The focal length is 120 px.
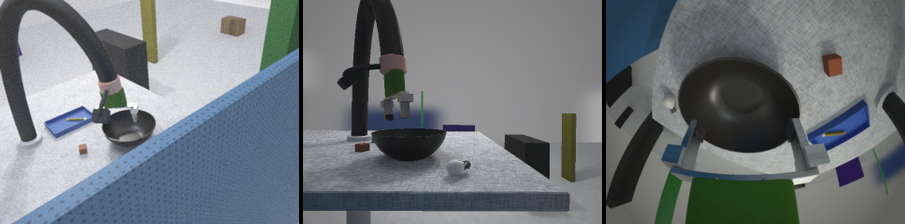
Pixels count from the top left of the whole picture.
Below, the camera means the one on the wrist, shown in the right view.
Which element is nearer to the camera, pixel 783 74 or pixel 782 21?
pixel 782 21

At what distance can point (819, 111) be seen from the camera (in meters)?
0.23

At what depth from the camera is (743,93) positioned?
213mm

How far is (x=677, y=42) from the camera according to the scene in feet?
0.49

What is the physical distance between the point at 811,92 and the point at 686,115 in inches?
9.11

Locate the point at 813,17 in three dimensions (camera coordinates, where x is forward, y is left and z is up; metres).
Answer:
(0.116, -0.083, 0.135)

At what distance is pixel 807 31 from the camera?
13.2 cm

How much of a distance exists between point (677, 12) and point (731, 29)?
0.11 meters

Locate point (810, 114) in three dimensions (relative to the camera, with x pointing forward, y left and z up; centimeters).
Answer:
(24.1, -12.2, -0.6)

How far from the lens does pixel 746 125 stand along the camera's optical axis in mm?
254

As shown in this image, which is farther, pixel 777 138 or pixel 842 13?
pixel 777 138

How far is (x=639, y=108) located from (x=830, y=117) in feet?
8.27

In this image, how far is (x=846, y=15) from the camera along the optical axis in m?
0.10

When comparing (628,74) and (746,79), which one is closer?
(746,79)

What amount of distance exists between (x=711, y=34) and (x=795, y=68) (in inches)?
5.64

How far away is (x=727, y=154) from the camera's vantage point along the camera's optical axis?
1.298 ft

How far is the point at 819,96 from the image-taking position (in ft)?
0.68
